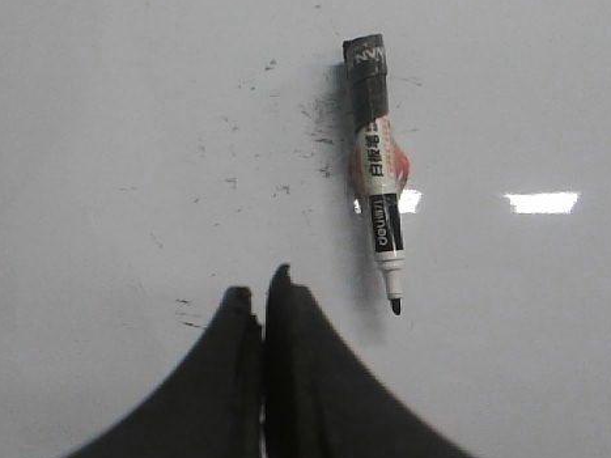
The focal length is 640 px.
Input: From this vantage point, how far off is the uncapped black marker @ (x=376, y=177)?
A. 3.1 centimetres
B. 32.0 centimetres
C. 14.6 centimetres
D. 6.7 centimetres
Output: B
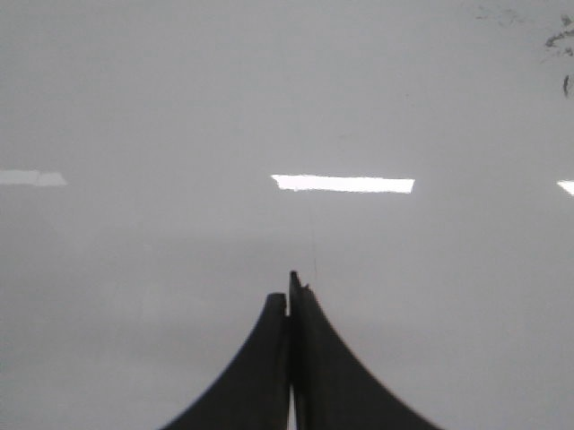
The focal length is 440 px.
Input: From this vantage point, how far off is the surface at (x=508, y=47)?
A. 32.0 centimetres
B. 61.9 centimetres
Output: A
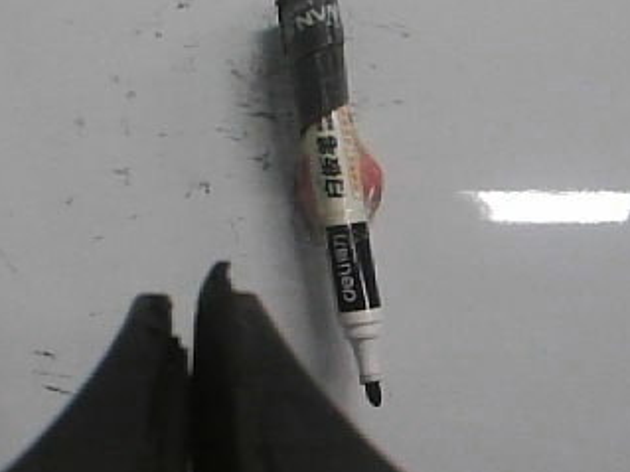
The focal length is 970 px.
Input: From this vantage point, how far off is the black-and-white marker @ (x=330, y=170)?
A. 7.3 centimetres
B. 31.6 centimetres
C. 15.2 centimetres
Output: B
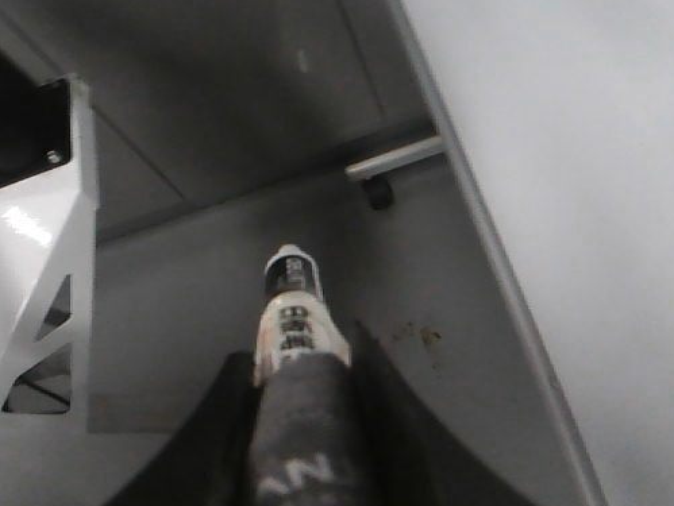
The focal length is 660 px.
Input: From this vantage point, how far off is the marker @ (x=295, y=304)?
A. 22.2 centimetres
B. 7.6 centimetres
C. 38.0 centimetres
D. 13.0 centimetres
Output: D
